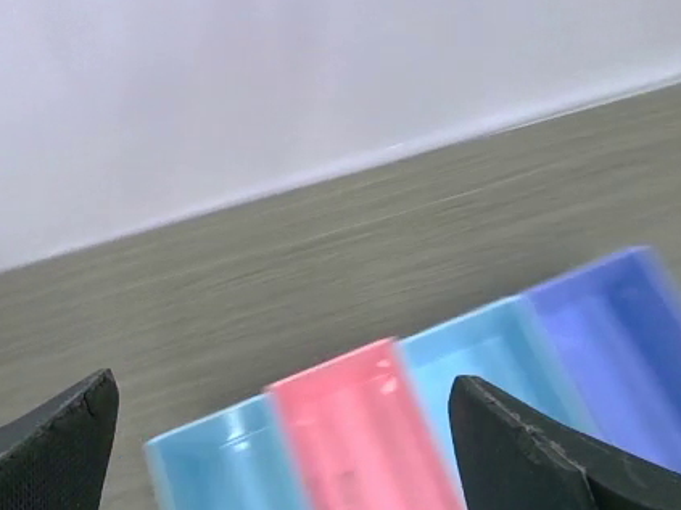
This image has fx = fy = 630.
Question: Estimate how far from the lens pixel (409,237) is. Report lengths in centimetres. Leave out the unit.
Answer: 45.3

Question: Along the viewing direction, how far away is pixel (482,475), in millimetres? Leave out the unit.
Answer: 125

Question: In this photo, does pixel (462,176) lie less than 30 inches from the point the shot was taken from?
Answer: Yes

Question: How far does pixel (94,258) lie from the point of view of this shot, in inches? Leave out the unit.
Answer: 18.5

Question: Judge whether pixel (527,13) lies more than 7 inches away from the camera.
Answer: Yes

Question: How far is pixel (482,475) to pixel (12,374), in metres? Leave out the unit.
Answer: 0.414

